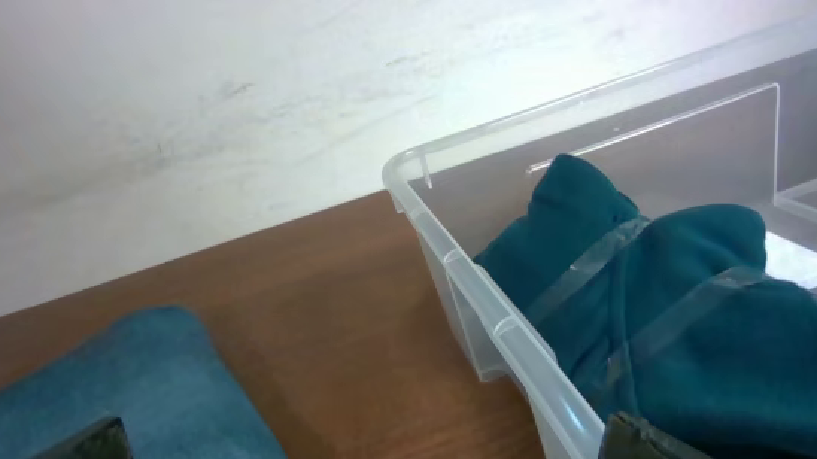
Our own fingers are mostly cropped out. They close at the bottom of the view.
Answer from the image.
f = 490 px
Question: Looking at the wrist camera feed, what's the up/down separation between the container at <714, 128> and the gripper's pointing line? I need it in inches. Answer in JSON. Positive means down.
Answer: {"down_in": -0.5}

Question: my fingertips and the blue cloth at <145, 374>: how far apart? I need it in inches. Answer in JSON.
Answer: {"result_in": 11.2}

Question: Give me the side offset to the container at <714, 128>, measured from the fingertips. I need it in inches. Answer in JSON. Use signs: + is right.
Answer: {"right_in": 9.6}

Question: How far into the scene is the container at <714, 128>, counting from the camera? I need it in inches. Answer in JSON.
Answer: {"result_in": 13.3}

